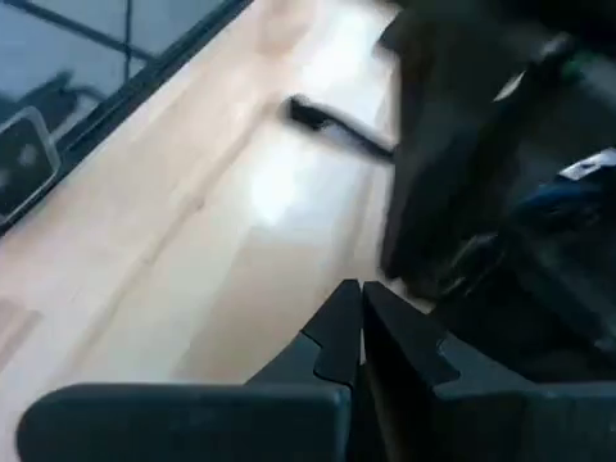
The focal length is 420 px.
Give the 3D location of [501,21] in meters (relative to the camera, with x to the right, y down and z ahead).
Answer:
(0.049, -0.053, 0.101)

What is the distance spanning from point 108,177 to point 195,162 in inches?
2.05

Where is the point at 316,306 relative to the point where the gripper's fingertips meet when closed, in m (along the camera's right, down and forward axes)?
(-0.012, 0.023, 0.124)

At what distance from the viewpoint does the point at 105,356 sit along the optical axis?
0.19 meters

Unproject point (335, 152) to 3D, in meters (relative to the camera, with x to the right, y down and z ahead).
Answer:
(0.021, -0.059, 0.313)

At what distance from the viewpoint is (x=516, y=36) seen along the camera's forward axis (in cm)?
10.1

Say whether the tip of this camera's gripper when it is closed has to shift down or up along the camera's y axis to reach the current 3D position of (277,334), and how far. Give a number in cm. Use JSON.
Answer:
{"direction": "down", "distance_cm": 3.5}

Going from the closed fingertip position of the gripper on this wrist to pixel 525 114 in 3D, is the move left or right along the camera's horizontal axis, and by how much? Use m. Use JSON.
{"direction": "right", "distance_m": 0.043}

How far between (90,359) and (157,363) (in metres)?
0.03

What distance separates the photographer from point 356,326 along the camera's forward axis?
77 millimetres

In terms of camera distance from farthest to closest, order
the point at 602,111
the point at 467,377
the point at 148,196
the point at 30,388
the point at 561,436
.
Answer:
the point at 148,196, the point at 30,388, the point at 602,111, the point at 467,377, the point at 561,436

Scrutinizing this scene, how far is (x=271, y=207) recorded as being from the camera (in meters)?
0.27

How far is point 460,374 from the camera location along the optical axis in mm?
60

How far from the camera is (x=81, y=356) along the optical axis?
0.19 m

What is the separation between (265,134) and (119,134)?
0.313ft

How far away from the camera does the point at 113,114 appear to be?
0.28 m

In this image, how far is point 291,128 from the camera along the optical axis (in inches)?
12.43

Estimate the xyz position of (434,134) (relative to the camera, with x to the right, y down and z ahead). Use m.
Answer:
(0.035, -0.027, 0.114)

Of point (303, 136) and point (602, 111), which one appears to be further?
point (303, 136)

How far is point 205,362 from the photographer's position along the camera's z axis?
20.1 centimetres

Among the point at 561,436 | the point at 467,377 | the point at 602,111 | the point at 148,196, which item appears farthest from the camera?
the point at 148,196

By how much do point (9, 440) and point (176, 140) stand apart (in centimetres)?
18.5

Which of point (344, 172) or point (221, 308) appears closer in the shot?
point (221, 308)

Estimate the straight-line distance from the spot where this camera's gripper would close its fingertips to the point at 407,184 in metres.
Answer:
0.04

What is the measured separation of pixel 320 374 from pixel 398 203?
0.07m

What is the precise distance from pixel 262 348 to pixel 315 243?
0.245 feet

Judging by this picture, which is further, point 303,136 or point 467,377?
point 303,136
